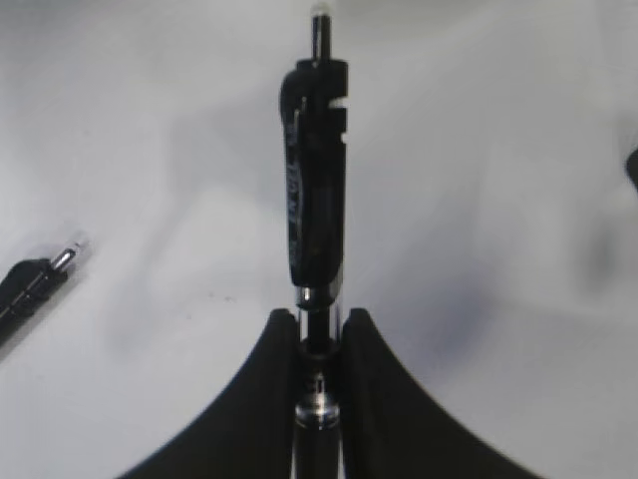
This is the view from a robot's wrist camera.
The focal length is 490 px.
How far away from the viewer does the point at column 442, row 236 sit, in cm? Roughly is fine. 17
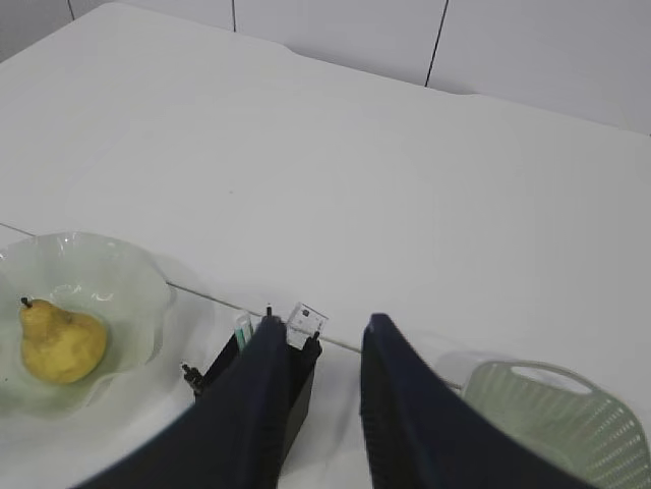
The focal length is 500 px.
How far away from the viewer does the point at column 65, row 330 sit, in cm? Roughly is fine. 46
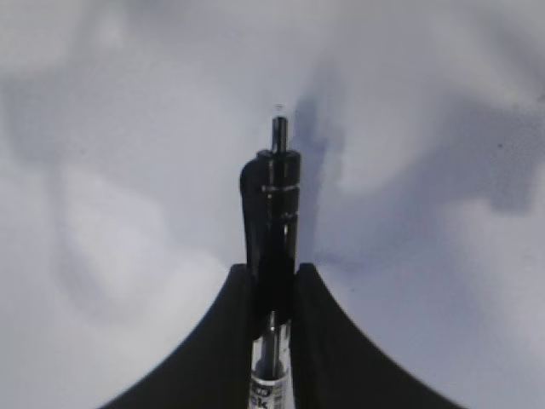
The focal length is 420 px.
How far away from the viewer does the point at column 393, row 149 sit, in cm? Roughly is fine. 12
